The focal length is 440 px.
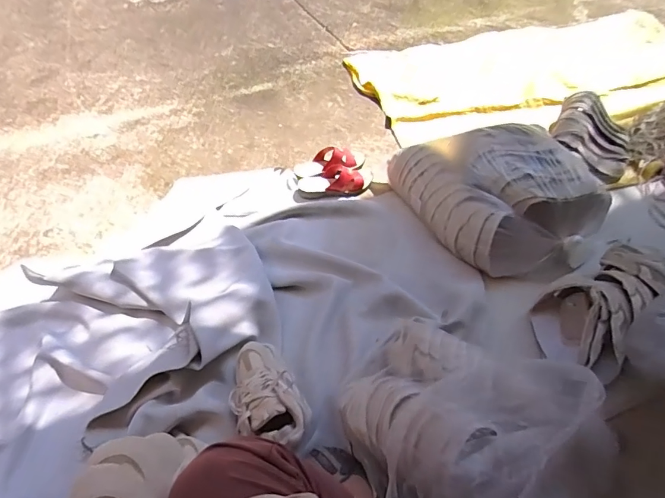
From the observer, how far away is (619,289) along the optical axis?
98.0 cm

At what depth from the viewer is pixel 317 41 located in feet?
6.868

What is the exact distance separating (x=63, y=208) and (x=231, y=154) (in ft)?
1.760

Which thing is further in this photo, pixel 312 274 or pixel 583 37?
pixel 583 37

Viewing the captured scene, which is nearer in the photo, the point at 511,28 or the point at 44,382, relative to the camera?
the point at 44,382

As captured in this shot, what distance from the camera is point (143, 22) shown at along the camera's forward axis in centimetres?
229.2

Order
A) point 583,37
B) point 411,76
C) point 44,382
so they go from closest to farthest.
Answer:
1. point 44,382
2. point 411,76
3. point 583,37

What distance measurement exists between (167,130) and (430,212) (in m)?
1.022

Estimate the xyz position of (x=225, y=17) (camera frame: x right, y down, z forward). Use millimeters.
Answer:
(-558, -1210, 2336)

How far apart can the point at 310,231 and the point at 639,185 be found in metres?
1.066

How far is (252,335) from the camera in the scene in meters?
0.989

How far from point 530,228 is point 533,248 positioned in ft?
0.175

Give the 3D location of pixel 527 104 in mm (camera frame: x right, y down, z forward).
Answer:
(759, -559, 1685)

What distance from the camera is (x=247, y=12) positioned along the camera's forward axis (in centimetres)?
234.9

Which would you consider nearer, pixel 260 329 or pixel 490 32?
pixel 260 329

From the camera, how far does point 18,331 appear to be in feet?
3.473

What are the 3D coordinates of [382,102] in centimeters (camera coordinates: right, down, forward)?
(19.6, -56.5, 169.4)

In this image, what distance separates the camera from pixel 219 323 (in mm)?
923

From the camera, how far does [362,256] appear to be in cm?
115.6

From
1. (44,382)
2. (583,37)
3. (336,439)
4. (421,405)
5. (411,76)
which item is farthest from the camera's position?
(583,37)

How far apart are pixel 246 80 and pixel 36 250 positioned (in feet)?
3.453

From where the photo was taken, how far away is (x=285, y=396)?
2.651ft

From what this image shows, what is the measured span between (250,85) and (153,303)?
1.134 metres
